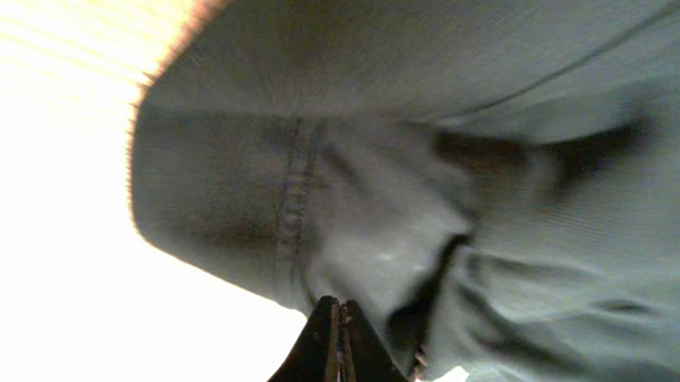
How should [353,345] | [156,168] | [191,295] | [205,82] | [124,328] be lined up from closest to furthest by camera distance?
[353,345], [205,82], [156,168], [191,295], [124,328]

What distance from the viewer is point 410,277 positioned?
169 mm

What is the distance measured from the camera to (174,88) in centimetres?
12.7

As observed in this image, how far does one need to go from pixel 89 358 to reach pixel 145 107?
8.20 inches

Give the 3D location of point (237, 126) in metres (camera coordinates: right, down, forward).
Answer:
(-0.042, -0.026, 0.139)

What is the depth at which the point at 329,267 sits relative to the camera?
0.169 meters

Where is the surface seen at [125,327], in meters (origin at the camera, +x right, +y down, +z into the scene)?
(-0.136, 0.086, 0.216)

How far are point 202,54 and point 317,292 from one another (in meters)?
0.121

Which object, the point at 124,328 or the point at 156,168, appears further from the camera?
the point at 124,328

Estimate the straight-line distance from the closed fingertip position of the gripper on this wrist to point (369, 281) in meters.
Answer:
0.078

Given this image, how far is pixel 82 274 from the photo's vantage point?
0.624 ft

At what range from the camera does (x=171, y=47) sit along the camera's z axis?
0.119 meters

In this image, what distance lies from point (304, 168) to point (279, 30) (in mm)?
54

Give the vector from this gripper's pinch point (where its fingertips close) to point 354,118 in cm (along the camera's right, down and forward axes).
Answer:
(0.6, -6.2, 3.8)

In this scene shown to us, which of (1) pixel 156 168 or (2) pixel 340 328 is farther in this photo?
(1) pixel 156 168

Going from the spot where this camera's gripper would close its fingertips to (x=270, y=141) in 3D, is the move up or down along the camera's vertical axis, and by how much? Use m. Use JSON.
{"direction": "up", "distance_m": 0.054}

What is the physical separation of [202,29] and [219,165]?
5.4cm

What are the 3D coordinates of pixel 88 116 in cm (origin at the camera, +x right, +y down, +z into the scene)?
(-10.1, -3.0, 13.6)

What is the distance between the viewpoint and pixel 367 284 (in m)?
0.173

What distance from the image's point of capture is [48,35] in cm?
11.9

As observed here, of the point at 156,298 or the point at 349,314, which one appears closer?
the point at 349,314

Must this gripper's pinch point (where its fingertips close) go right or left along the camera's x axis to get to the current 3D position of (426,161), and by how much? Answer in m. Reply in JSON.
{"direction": "right", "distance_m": 0.036}

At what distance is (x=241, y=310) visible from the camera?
0.197 metres

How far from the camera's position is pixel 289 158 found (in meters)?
0.144

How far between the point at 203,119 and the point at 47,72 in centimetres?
5.7

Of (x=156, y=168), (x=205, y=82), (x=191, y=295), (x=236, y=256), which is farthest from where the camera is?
(x=191, y=295)

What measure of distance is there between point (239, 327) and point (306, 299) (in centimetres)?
5.5
